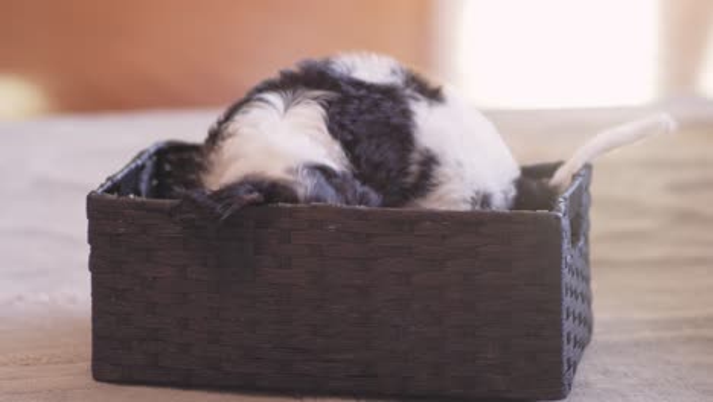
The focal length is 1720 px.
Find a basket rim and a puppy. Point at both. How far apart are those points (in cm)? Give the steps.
Basket rim: pixel (169, 204), depth ≈ 103.1 cm
Puppy: pixel (369, 145), depth ≈ 106.7 cm
Gap across the image ≈ 12.5 cm
Depth gap = 106.7 − 103.1 = 3.6 cm
Distance = √(gap across the image² + depth gap²) = √(12.5² + 3.6²) = 13.0 cm
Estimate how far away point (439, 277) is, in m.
1.021
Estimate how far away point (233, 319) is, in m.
1.045
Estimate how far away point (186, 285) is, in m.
1.045
